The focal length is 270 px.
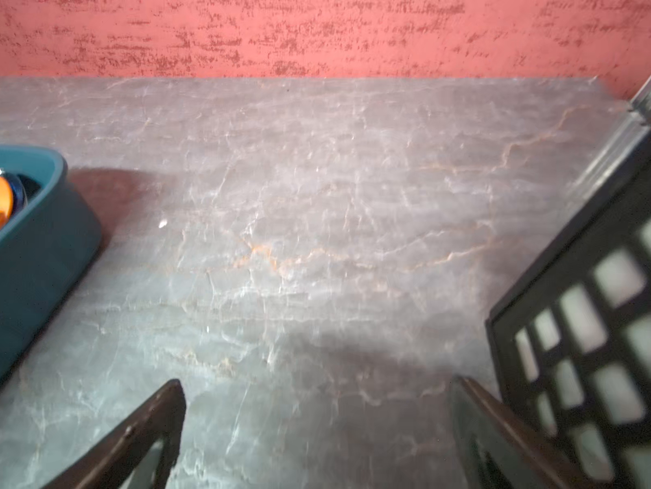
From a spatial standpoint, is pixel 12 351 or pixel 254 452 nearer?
pixel 254 452

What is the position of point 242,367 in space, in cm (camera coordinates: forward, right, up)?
(16.6, -5.0, -6.9)

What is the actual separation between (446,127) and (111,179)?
361 millimetres

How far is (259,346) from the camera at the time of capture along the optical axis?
17.3 cm

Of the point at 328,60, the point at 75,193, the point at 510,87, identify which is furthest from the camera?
the point at 328,60

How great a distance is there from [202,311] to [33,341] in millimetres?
114

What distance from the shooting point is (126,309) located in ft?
0.63

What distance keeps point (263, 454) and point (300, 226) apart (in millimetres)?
144

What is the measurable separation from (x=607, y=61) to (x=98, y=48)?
72.1 cm

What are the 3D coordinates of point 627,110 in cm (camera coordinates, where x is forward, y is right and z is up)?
(30.4, 32.7, 13.5)

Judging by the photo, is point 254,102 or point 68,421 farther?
point 254,102

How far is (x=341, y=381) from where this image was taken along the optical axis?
160 mm

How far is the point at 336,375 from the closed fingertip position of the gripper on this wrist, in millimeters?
69

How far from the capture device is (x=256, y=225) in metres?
0.23

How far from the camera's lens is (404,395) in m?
0.15

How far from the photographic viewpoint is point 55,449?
144 mm

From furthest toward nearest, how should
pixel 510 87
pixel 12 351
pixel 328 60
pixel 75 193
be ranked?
1. pixel 328 60
2. pixel 510 87
3. pixel 75 193
4. pixel 12 351

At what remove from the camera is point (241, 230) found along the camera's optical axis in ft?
0.76

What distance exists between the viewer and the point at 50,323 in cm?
18.6

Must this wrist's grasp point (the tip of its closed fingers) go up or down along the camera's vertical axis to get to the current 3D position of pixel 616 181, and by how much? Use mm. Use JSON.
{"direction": "up", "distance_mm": 68}

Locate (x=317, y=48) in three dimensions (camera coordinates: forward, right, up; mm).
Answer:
(374, -11, 253)

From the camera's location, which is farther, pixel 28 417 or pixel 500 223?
pixel 500 223

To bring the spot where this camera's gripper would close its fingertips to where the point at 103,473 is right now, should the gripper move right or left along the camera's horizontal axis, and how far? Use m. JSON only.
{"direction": "left", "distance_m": 0.047}

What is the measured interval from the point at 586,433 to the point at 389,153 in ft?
0.77

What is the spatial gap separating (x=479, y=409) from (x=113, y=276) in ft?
0.81

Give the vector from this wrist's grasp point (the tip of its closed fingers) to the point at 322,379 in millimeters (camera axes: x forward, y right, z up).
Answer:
(64, 1, -24)

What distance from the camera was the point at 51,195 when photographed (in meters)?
0.17
